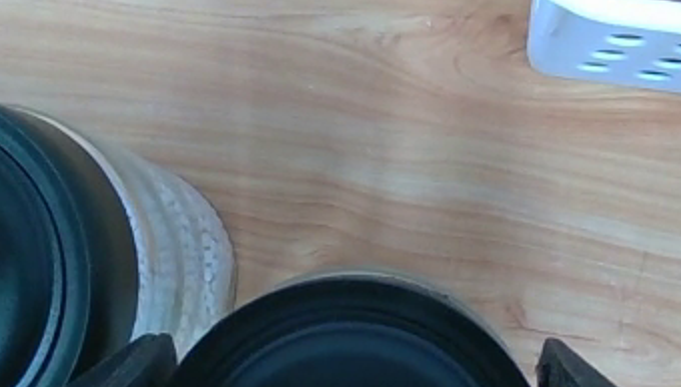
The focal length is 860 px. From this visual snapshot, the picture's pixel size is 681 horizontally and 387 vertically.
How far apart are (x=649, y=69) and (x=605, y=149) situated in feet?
0.111

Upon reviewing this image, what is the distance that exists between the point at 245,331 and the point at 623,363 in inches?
5.50

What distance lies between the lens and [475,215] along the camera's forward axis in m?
0.234

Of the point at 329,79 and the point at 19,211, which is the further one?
the point at 329,79

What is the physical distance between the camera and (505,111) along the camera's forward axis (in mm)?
236

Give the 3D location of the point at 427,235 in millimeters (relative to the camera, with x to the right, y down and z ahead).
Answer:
(24, 12, 234)

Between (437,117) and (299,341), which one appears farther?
(437,117)

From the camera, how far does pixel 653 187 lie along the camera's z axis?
231mm

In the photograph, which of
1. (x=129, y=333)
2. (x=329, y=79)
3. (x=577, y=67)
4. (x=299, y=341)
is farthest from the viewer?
(x=329, y=79)

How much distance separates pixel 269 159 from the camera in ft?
0.784

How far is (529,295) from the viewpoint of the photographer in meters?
0.231

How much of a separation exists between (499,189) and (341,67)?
55 millimetres

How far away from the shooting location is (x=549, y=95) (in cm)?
23.5

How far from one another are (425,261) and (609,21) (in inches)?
3.84

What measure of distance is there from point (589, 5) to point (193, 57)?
12.4 cm

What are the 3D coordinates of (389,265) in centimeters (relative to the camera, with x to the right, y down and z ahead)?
(1.4, 2.0, 23.4)

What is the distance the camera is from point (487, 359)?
0.400 feet

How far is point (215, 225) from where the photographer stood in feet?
0.747

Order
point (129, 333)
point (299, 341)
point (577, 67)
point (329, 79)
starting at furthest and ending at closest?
point (329, 79) > point (577, 67) > point (129, 333) > point (299, 341)

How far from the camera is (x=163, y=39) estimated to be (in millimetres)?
244

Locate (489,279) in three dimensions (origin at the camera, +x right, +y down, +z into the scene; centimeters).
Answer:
(4.1, 2.4, 23.2)

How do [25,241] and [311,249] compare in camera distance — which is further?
[311,249]

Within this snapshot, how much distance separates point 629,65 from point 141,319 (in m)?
0.129
